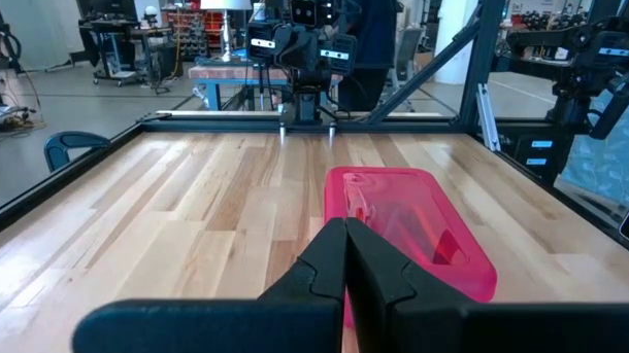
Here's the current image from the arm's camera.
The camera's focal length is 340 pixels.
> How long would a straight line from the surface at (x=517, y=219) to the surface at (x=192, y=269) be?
16.1in
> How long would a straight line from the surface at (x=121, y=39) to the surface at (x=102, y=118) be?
70.7in
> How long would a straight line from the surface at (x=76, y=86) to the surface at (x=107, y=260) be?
192.4in
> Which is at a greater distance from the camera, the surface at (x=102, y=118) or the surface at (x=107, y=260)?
the surface at (x=102, y=118)
